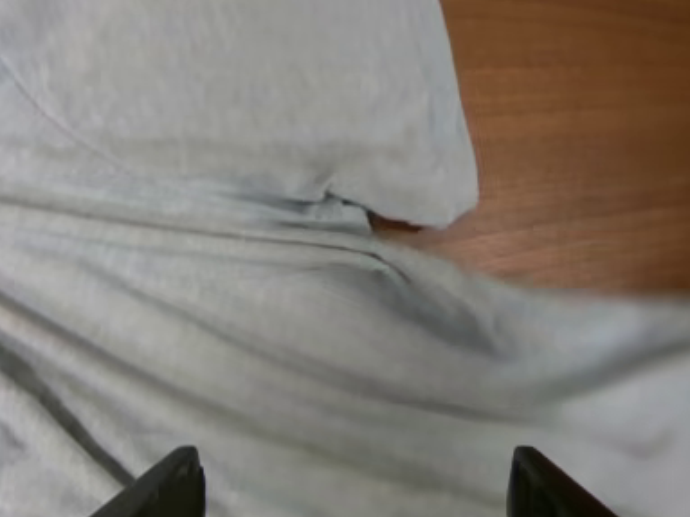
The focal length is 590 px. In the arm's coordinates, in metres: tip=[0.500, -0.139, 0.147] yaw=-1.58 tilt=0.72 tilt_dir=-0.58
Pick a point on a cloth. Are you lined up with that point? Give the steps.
Cloth: at (105, 128)
Where the gripper would land if it went straight down: (188, 395)
Error right in the picture ≈ -0.038 m
Error up in the picture ≈ 0.105 m
Picture right, in the arm's axes = (cos(yaw), sin(yaw)) = (cos(-1.58), sin(-1.58)) = (-0.009, -1.000)
Picture up, in the arm's axes = (-sin(yaw), cos(yaw)) = (1.000, -0.009)
Move = error right × picture right + error up × picture up = -0.038 × (-0.009, -1.000) + 0.105 × (1.000, -0.009) = (0.105, 0.037) m
New position = tip + move = (0.500, -0.139) + (0.105, 0.037) = (0.605, -0.102) m
Length of the move = √(0.105² + 0.037²) = 0.111 m
Lined up (within 0.02 m)? 0.111 ≥ 0.02, so no
